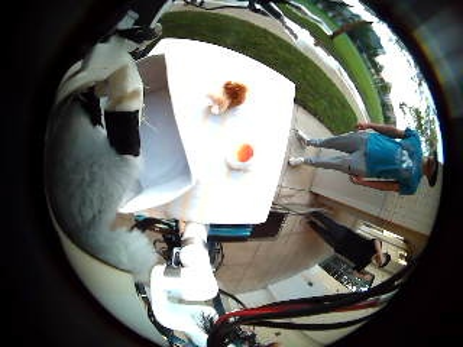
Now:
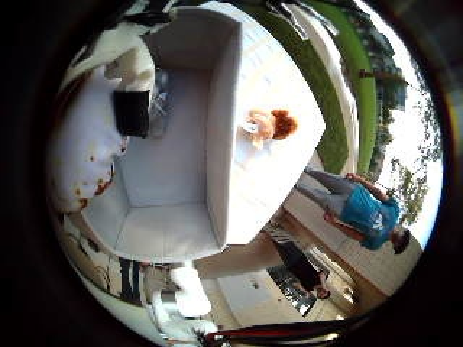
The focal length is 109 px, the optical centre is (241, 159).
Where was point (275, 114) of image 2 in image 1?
[224, 87]
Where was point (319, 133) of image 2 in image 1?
[289, 95]
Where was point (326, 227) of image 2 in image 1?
[360, 193]
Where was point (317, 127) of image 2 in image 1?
[285, 88]
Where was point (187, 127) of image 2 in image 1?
[170, 121]
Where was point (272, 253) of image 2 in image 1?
[319, 244]
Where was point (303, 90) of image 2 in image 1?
[251, 66]
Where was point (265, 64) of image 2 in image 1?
[210, 64]
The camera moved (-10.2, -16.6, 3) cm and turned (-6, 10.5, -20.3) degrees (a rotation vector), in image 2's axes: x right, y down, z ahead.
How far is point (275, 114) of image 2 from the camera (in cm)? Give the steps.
Same point in image 1: (224, 87)
Lens distortion: too large to triangulate
Depth by eye ≈ 24.9 cm
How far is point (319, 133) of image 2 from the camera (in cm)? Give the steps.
Same point in image 1: (289, 95)
Lens distortion: too large to triangulate
Depth by eye ≈ 44.3 cm
